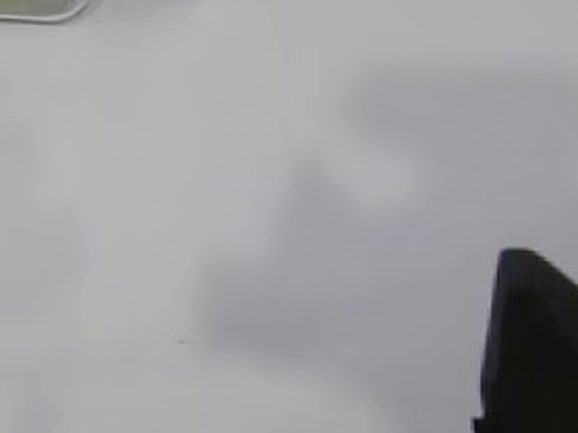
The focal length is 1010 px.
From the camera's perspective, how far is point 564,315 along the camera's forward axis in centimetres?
10.3

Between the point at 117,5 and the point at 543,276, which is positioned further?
the point at 117,5

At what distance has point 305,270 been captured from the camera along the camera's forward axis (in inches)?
14.91

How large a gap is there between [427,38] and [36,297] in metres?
0.19

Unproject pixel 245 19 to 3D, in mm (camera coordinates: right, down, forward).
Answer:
(-19, -85, 433)

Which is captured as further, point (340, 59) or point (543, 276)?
point (340, 59)

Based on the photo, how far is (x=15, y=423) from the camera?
350mm

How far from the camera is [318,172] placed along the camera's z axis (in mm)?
399

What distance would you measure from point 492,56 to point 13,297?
0.709 feet

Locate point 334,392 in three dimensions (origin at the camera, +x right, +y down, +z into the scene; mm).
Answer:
(15, 60, 358)

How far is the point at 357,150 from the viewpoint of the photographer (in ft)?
1.33

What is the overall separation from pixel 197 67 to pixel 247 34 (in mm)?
27

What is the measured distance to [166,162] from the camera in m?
0.40

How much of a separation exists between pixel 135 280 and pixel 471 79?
161 millimetres

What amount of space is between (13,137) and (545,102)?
215 mm

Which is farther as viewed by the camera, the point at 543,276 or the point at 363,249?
the point at 363,249

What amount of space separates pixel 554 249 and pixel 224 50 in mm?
154

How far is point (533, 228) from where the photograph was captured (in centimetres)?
38.9

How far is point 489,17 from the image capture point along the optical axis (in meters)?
0.44

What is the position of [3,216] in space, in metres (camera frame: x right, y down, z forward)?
(-0.109, 0.000, 0.386)

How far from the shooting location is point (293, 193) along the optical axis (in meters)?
0.39
